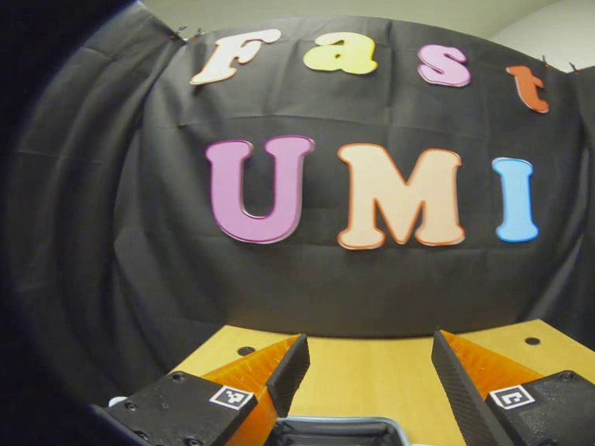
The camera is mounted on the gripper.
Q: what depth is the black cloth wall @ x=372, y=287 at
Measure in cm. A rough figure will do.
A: 62
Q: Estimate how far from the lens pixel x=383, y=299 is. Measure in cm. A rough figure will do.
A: 62
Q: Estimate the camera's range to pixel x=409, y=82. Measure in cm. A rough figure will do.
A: 56
